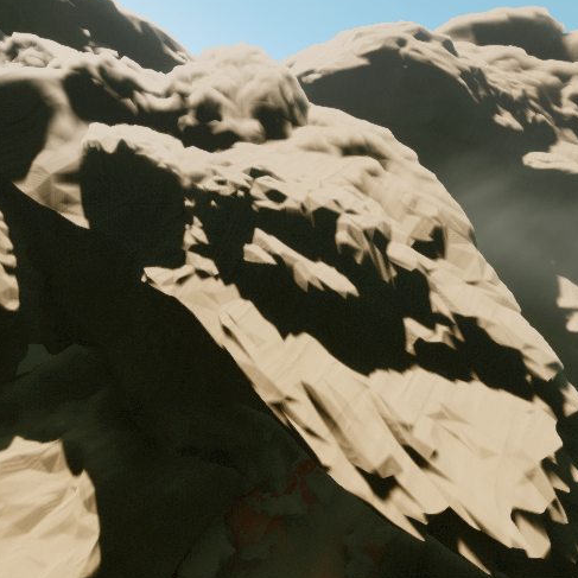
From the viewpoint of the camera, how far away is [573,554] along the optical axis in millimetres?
13598

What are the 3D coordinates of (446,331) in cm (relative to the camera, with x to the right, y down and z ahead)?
(695, 190, 1759)

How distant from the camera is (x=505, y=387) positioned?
664 inches

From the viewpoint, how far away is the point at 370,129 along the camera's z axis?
82.2 feet

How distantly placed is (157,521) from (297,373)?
10.0m

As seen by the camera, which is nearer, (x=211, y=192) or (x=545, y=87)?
(x=211, y=192)

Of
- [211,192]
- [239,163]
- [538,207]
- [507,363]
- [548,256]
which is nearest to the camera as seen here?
[507,363]

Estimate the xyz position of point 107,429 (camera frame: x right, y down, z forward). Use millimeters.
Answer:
(-8639, 6626, 17360)

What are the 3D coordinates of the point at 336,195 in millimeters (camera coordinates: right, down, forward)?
(2297, -4703, 19250)

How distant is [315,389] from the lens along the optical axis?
1432 centimetres

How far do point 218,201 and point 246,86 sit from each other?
1199 centimetres

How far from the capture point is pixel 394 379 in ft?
52.1

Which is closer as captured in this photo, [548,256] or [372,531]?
[372,531]

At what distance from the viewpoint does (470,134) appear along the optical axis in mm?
61901

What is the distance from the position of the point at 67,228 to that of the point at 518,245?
5819cm

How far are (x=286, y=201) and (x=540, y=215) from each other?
184ft

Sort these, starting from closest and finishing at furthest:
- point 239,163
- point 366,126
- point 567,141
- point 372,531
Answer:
point 239,163 → point 366,126 → point 372,531 → point 567,141

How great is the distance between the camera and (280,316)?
1711 cm

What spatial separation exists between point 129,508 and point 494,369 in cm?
1698

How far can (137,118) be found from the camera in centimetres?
2443

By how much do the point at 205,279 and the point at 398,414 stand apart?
10.2 metres

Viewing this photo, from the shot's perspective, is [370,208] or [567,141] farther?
[567,141]

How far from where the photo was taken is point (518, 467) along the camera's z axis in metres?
14.4
